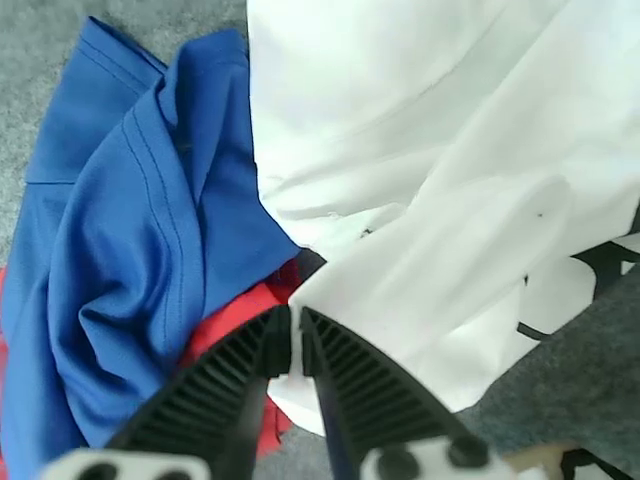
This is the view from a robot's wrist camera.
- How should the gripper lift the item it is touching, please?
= Pinch a fold firmly and lift slowly.
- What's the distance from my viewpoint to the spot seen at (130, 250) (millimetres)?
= 201
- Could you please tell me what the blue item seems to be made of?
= Soft woven or knit fabric
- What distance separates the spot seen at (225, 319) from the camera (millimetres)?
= 205
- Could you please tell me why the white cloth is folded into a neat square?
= It isn't; it's loosely crumpled.
